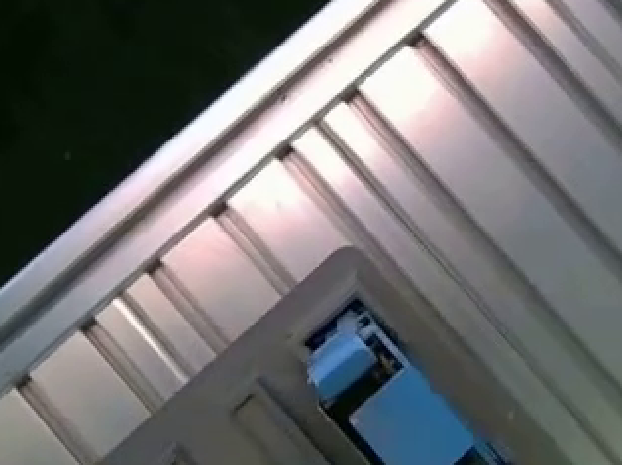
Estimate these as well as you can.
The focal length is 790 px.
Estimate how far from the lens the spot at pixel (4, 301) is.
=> 0.360 m
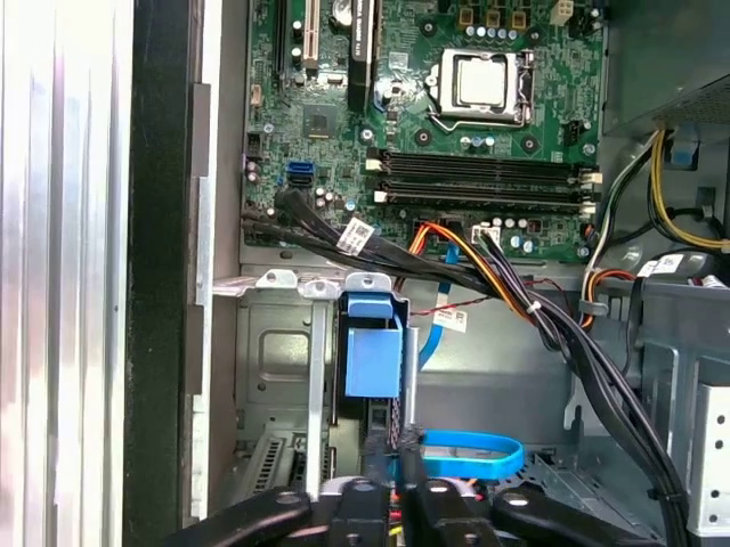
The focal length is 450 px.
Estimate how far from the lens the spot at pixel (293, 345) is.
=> 0.325 m
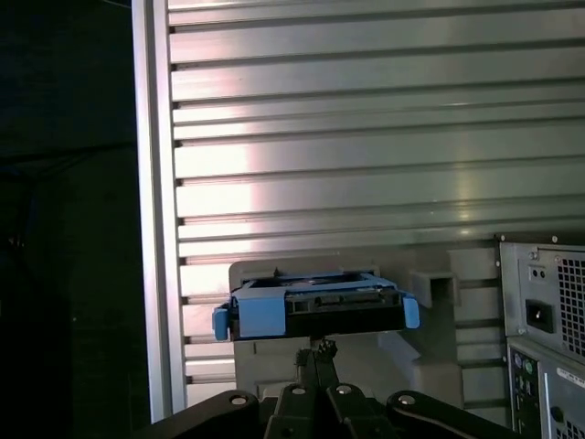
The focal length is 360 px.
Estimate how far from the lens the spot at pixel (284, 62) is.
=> 0.367 m
